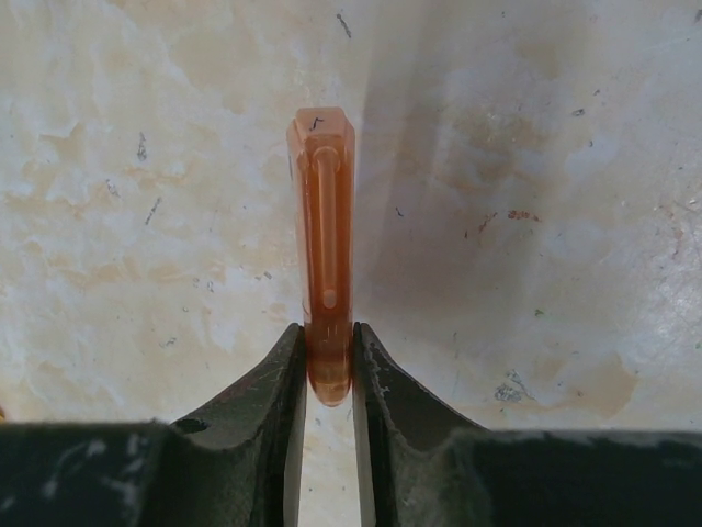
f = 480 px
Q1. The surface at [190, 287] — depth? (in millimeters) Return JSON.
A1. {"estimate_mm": 188}

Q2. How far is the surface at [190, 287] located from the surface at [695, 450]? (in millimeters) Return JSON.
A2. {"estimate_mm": 178}

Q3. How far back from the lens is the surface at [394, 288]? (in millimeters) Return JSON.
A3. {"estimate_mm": 152}

